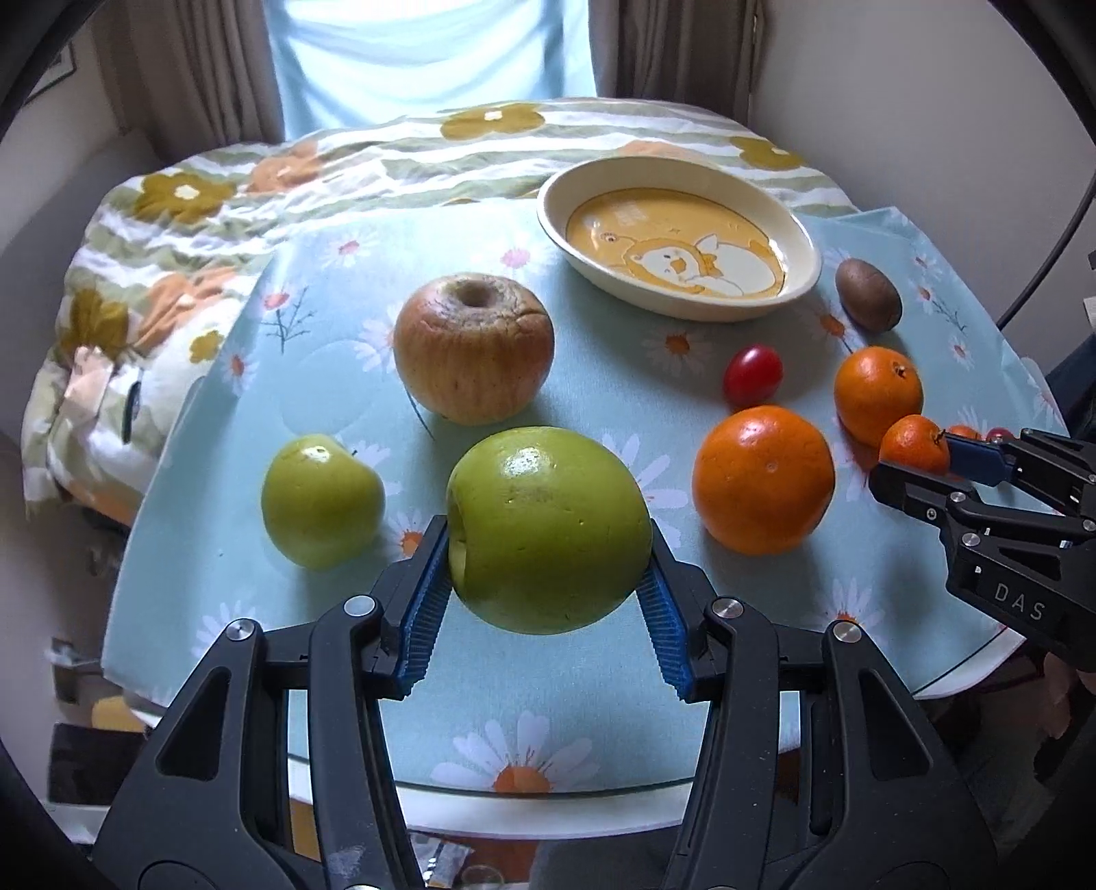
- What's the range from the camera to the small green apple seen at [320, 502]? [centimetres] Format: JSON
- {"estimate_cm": 13.8}
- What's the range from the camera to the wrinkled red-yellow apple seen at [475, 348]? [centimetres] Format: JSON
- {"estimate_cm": 15.7}
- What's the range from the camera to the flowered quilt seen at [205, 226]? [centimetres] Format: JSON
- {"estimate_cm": 68.6}
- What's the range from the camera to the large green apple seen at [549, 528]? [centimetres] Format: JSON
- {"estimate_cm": 9.1}
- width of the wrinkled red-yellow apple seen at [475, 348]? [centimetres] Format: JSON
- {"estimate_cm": 6.9}
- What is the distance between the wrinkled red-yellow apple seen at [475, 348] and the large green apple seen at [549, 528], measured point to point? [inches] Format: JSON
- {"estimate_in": 3.4}
